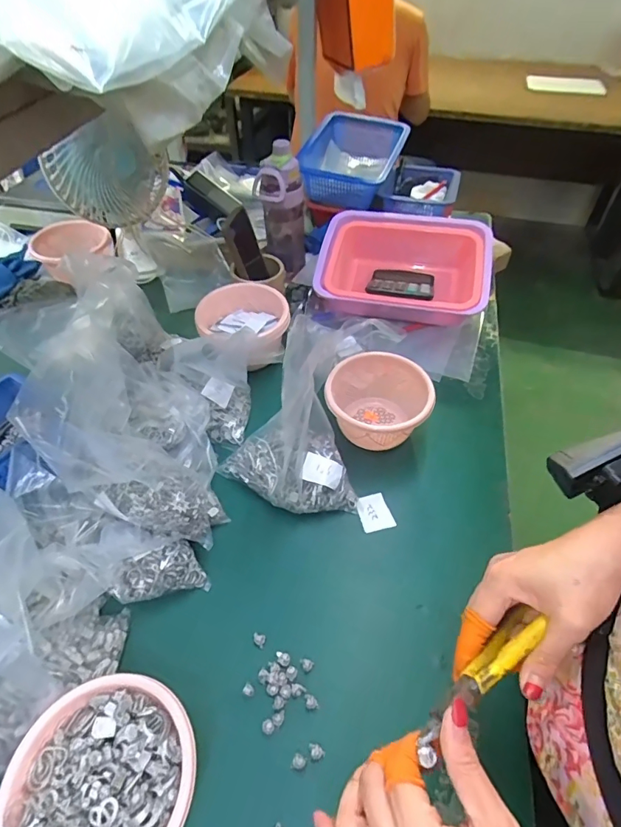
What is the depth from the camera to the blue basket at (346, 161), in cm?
100.6
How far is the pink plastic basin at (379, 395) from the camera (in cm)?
67.5
